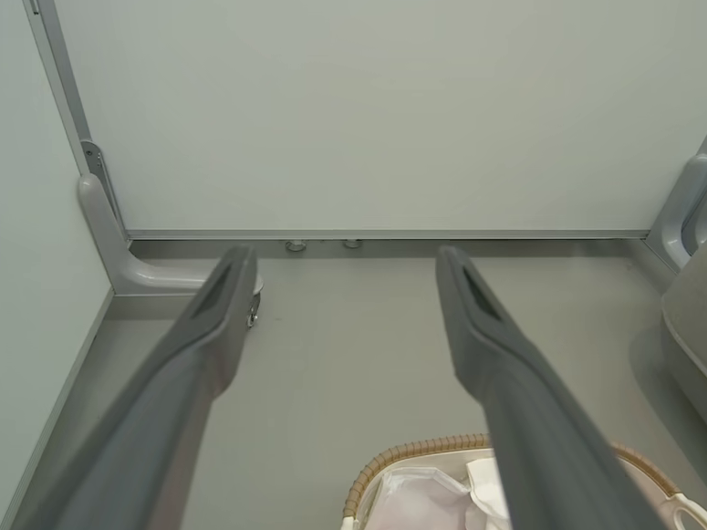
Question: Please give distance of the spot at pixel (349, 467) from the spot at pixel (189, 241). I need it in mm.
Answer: Measured point to point, the spot at pixel (349, 467) and the spot at pixel (189, 241) are 482 millimeters apart.

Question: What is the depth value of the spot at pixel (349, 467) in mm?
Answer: The image puts the spot at pixel (349, 467) at a depth of 539 millimeters.

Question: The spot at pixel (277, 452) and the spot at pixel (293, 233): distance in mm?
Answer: A straight line from the spot at pixel (277, 452) to the spot at pixel (293, 233) would be 348 millimeters long.

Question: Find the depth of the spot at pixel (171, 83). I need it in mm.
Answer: The distance from the camera to the spot at pixel (171, 83) is 561 millimeters.

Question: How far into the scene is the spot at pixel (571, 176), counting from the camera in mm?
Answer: The camera sees the spot at pixel (571, 176) at a depth of 735 millimeters.

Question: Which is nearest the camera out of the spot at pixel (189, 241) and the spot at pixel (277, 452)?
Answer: Weighing the spot at pixel (189, 241) against the spot at pixel (277, 452) for camera distance, the nearer is the spot at pixel (277, 452).

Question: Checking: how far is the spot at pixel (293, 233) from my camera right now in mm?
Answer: The estimated depth of the spot at pixel (293, 233) from the camera is 750 millimeters.

